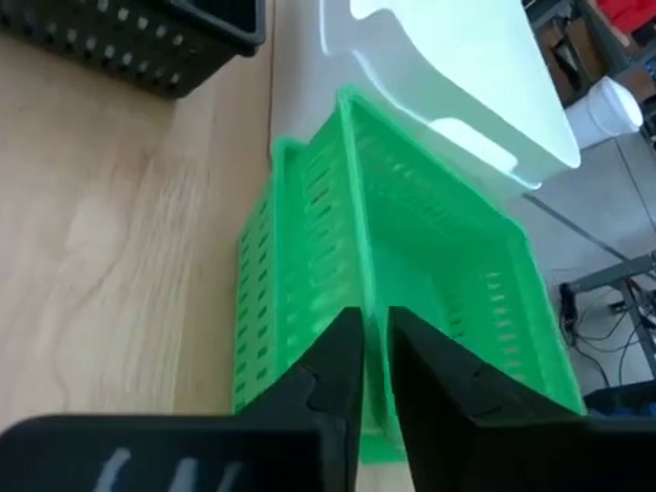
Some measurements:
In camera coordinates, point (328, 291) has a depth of thirteen centimetres.
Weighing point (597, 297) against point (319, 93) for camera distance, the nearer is point (319, 93).
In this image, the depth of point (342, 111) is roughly fourteen centimetres.
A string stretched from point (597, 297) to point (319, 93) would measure two hundred eighty-five centimetres.
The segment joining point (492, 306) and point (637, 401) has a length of two hundred thirteen centimetres.
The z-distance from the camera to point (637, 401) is one hundred eighty-five centimetres.
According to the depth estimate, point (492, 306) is twenty-two centimetres from the camera.
